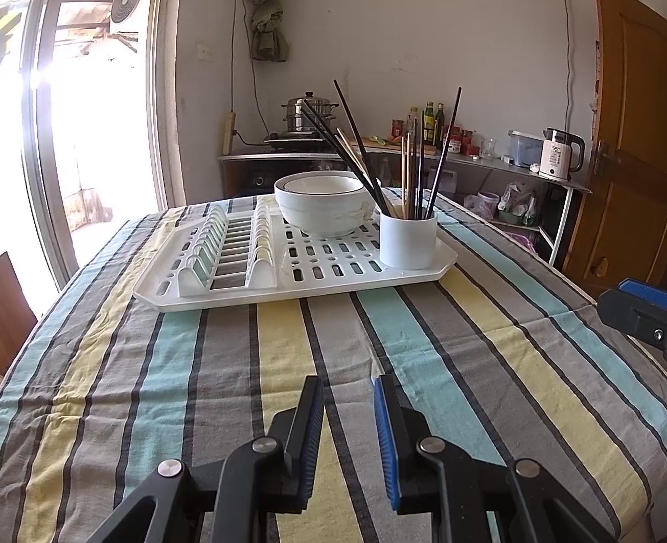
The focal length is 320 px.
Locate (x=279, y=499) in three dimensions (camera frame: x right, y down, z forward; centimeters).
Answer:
(-1.5, 5.7, 6.3)

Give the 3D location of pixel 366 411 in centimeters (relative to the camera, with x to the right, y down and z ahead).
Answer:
(2.2, 9.6, 20.0)

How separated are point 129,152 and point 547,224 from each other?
2357 mm

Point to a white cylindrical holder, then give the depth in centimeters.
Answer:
[408,241], 34.1 centimeters

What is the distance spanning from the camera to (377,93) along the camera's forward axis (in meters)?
1.596

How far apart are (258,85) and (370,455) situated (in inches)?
81.69

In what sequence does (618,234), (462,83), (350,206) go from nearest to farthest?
(350,206), (618,234), (462,83)

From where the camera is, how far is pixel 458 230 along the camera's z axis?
1.679 ft

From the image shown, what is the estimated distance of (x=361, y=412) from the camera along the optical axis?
0.200 metres

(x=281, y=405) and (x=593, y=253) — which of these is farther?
(x=593, y=253)

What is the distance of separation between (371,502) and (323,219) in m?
0.336

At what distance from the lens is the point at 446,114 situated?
152.6 centimetres

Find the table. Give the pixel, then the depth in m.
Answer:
(458, 355), 0.247 m

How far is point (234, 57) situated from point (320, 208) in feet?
5.095

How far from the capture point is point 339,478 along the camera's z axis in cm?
15.5

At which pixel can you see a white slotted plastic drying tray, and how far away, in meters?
(335, 273), 0.362 meters

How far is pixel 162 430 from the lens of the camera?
0.583 ft

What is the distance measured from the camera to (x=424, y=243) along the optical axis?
13.58 inches

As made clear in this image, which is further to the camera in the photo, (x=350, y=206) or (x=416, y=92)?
(x=416, y=92)

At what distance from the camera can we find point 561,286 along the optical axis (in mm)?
352
